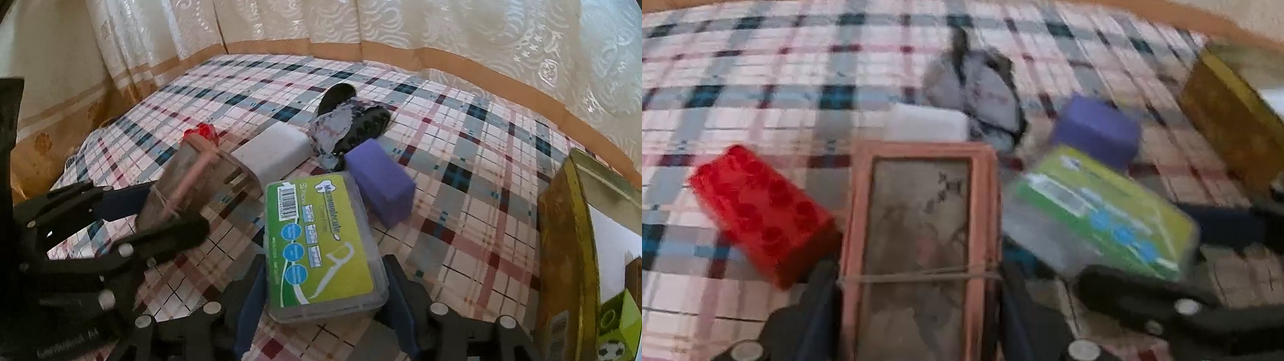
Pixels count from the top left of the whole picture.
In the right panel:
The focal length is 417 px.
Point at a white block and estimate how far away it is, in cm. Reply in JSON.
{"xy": [928, 122], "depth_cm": 18.6}
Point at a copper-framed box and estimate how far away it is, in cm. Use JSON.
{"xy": [918, 268], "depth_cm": 10.6}
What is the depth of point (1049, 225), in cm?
14.6
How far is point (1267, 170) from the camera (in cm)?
18.4
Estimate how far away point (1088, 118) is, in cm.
17.3
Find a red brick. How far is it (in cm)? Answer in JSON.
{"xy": [762, 206], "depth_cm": 15.0}
